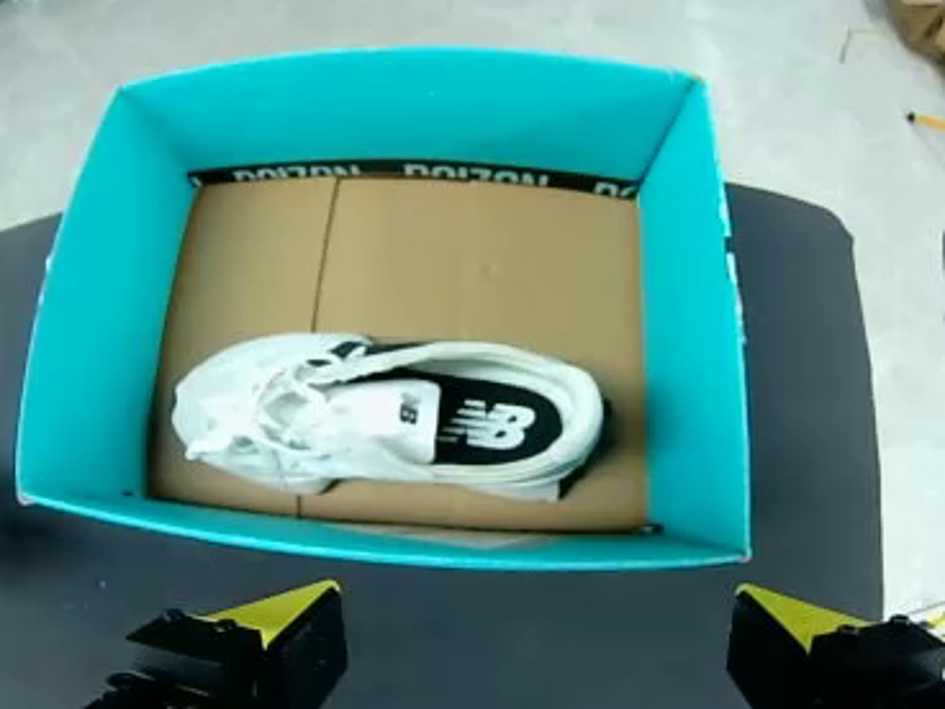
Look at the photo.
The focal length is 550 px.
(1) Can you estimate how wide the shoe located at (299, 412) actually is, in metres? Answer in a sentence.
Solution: To fit around the shoe located at (299, 412), the fingers should spread 0.078 m.
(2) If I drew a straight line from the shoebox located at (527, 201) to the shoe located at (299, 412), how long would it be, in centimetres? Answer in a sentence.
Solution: The direct distance between the shoebox located at (527, 201) and the shoe located at (299, 412) works out to 24.4 cm.
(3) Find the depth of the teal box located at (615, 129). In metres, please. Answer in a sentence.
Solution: In this image, the depth of the teal box located at (615, 129) is roughly 0.345 m.
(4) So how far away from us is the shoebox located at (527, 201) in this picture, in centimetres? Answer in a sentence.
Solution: From the lens, the shoebox located at (527, 201) is about 41.7 cm away.
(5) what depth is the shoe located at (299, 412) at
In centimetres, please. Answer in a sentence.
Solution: The shoe located at (299, 412) lies at roughly 29.6 cm from the camera.
